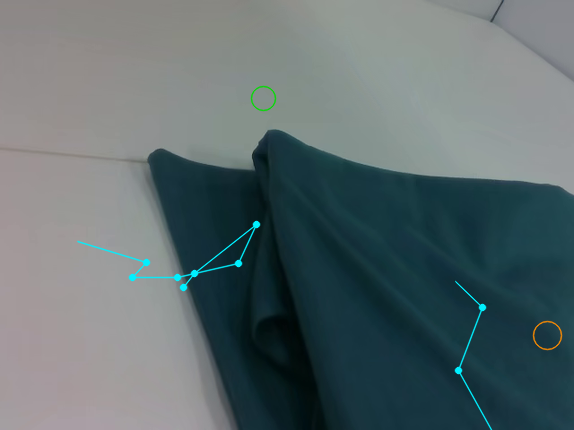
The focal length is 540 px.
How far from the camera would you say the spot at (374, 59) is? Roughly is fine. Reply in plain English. The distance between the camera and the spot at (374, 59) comes out to 644 mm.
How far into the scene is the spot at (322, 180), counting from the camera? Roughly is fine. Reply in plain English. The distance between the lens and the spot at (322, 180) is 361 mm.
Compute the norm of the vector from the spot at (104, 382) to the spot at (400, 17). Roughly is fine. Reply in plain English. The vector from the spot at (104, 382) to the spot at (400, 17) has a length of 776 mm.
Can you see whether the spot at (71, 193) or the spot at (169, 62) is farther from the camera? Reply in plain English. Given the spot at (71, 193) and the spot at (169, 62), the farther one from the lens is the spot at (169, 62).
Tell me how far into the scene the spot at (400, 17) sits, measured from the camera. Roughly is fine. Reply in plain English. Looking through the camera, the spot at (400, 17) is about 844 mm away.
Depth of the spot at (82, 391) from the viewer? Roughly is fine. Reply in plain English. The spot at (82, 391) has a depth from the camera of 204 mm.
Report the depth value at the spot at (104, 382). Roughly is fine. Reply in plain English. The camera sees the spot at (104, 382) at a depth of 210 mm.
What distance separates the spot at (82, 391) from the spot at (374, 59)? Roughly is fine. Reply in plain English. The distance of the spot at (82, 391) from the spot at (374, 59) is about 539 mm.
